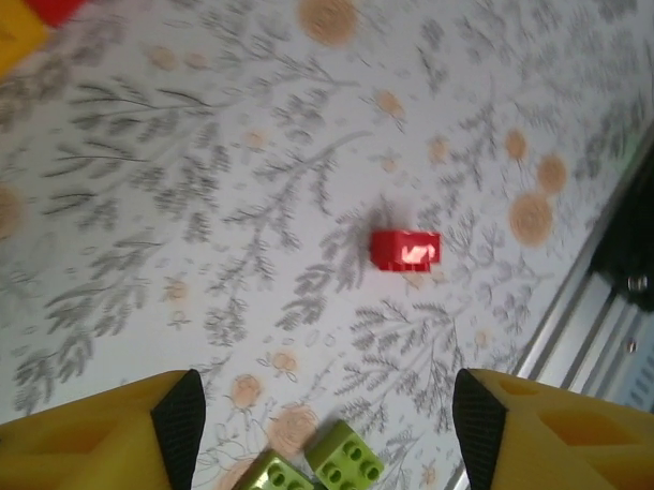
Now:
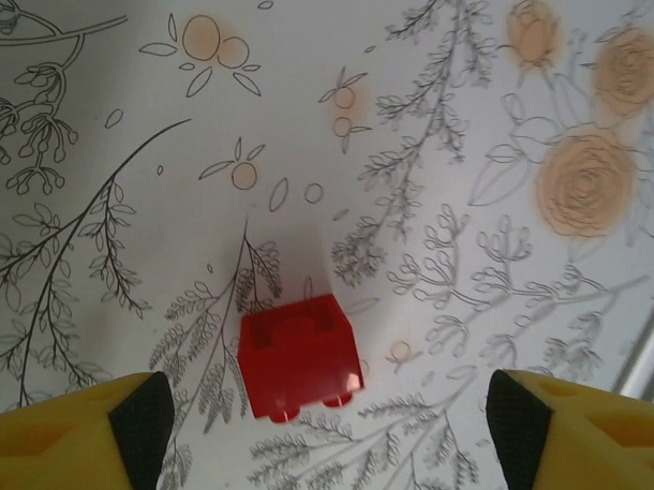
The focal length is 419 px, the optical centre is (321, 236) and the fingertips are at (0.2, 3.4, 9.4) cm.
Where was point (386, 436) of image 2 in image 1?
[423, 325]
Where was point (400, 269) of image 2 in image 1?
[446, 233]
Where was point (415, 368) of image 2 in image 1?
[444, 288]
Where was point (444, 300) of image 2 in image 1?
[463, 256]
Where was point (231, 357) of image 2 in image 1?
[360, 253]
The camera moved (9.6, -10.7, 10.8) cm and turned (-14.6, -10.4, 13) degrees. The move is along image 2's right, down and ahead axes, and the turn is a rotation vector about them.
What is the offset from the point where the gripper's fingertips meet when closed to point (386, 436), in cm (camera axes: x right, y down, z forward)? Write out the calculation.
Same point in image 1: (423, 325)
Lens distortion: small
Corrected for the turn = (423, 325) rotated by (14.6, 10.4, -13) degrees = (512, 184)
Parallax in y = 184 - 436 = -252 px
Pixels from centre = 184 - 236 = -52 px
Depth = (focal length * move down - pixels from centre * move ahead) / parallax = (419 * (-10.7) - (-52) * 10.8) / (-252) = (-4483.3 - (-561.6)) / (-252) = -3921.7 / (-252) = 15.6 cm
Right of the camera = (x - centre x) * depth / focal length = (386 - 321) * 15.6 / 419 = 2.4 cm
Down from the camera = (y - centre y) * depth / focal length = (436 - 236) * 15.6 / 419 = 7.4 cm
Offset = (right, down, depth) - fingertips = (2.4, 7.4, 15.6) - (0.2, 3.4, 9.4) = (2.2, 4.0, 6.2) cm
Between the fingers? no
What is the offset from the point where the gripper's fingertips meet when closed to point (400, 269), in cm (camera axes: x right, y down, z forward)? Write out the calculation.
Same point in image 1: (446, 233)
Lens distortion: small
Corrected for the turn = (446, 233) rotated by (14.6, 10.4, -13) degrees = (525, 78)
Parallax in y = 78 - 269 = -191 px
Pixels from centre = 78 - 236 = -158 px
Depth = (focal length * move down - pixels from centre * move ahead) / parallax = (419 * (-10.7) - (-158) * 10.8) / (-191) = (-4483.3 - (-1706.4)) / (-191) = -2776.9 / (-191) = 14.5 cm
Right of the camera = (x - centre x) * depth / focal length = (400 - 321) * 14.5 / 419 = 2.7 cm
Down from the camera = (y - centre y) * depth / focal length = (269 - 236) * 14.5 / 419 = 1.1 cm
Offset = (right, down, depth) - fingertips = (2.7, 1.1, 14.5) - (0.2, 3.4, 9.4) = (2.5, -2.3, 5.1) cm
Between the fingers? no
